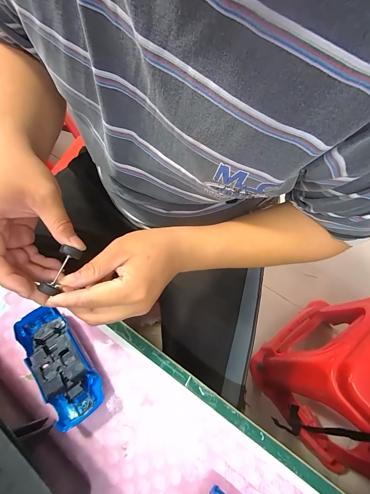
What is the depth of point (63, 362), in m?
0.268
